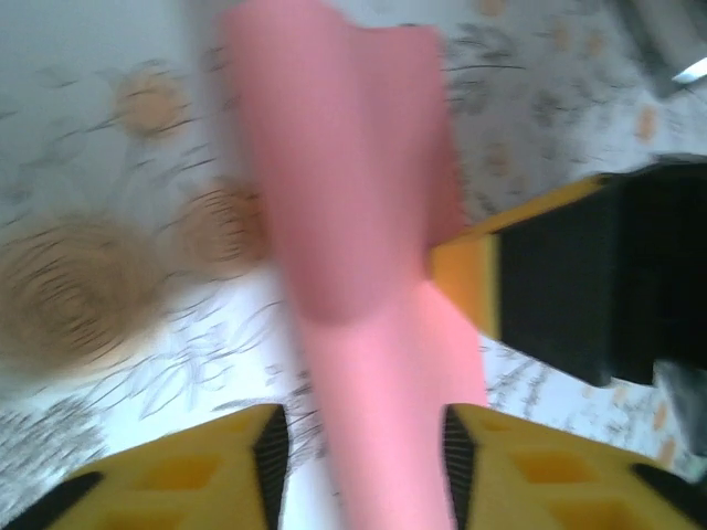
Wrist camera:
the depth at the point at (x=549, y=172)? 20.5 centimeters
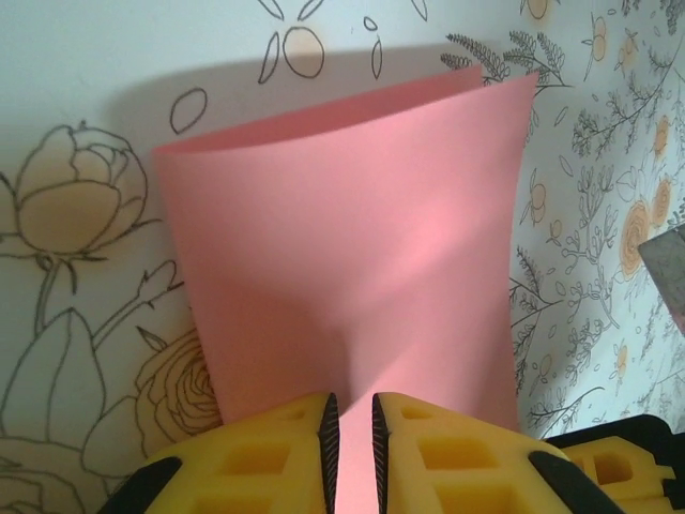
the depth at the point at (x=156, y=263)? 6.7 centimeters
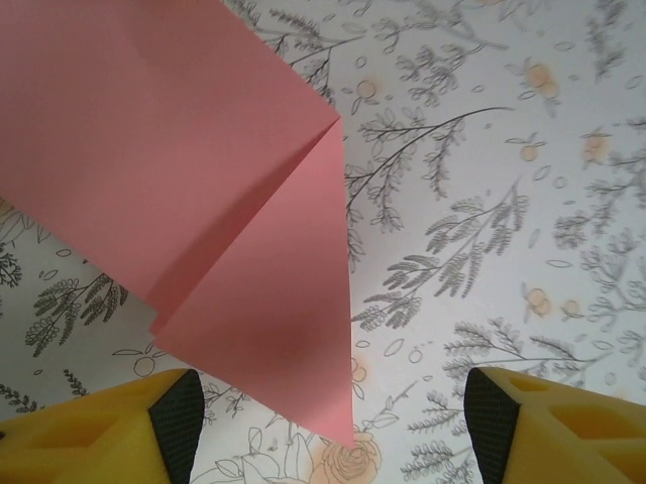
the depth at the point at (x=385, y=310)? 18.3 centimeters
